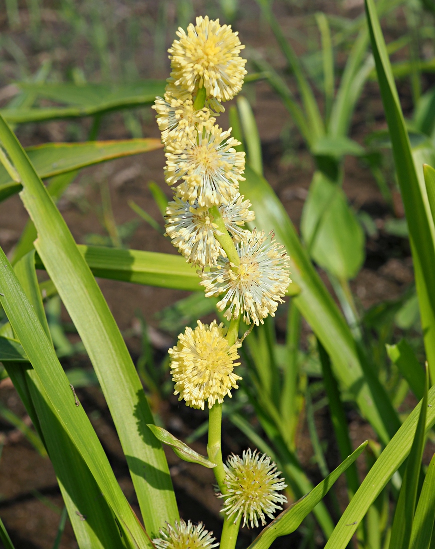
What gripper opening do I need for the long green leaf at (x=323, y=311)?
8 millimetres.
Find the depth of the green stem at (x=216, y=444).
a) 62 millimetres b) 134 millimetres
b)
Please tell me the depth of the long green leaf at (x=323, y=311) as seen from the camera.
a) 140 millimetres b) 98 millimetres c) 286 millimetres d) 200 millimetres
d)
